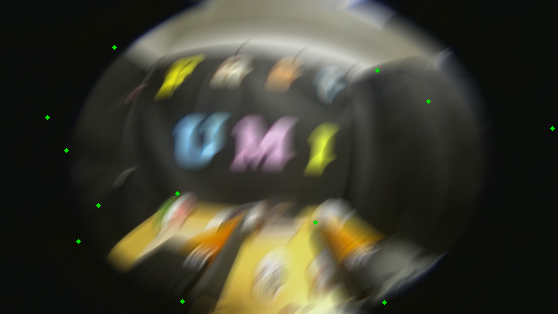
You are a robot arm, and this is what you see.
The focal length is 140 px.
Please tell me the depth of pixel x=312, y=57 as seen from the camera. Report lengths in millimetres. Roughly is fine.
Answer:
880
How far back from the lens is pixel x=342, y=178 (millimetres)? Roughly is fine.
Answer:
1082
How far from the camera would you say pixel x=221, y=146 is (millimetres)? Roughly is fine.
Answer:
830
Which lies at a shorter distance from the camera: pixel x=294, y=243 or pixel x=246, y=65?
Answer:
pixel x=294, y=243
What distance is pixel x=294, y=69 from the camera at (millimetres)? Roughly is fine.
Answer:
857
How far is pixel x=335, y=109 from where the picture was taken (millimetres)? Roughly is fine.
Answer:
985
